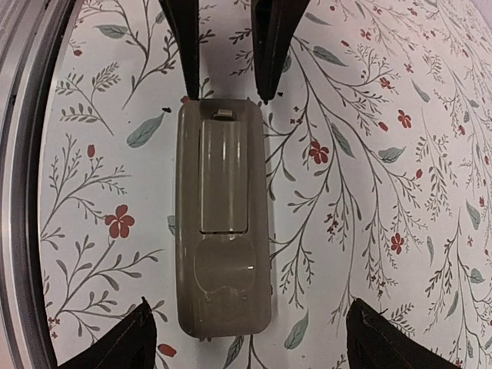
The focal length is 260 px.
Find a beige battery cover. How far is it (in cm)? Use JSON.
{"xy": [223, 255], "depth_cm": 12.2}
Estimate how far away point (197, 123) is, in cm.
13.5
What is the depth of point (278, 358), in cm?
13.5
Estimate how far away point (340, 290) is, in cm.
15.1
